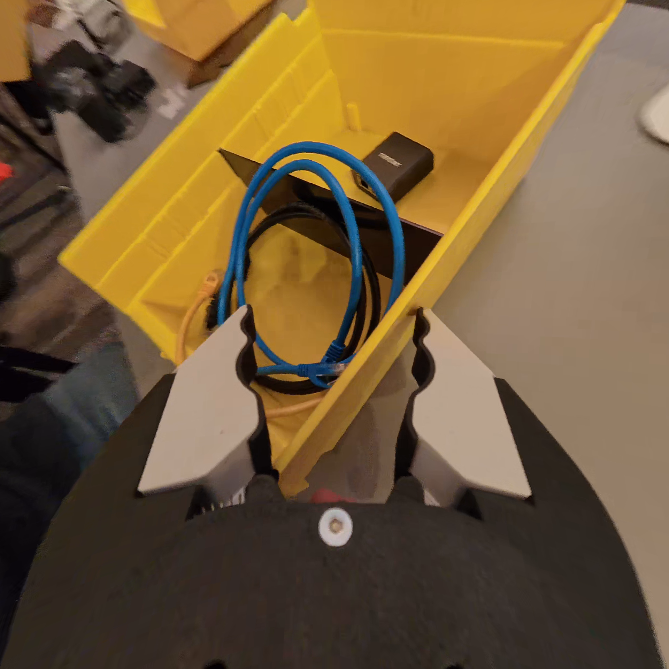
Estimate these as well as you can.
**how far away is the spot at (x=223, y=32) from the camera in this shot
Use millimeters.**
472 millimetres

**I'd like the distance from the camera to the small black switch seen at (x=398, y=164). Use millimeters.**
229 millimetres

**How far apart, point to point, are the small black switch seen at (x=398, y=164) and the spot at (x=424, y=400), in millimeters?**
218 millimetres

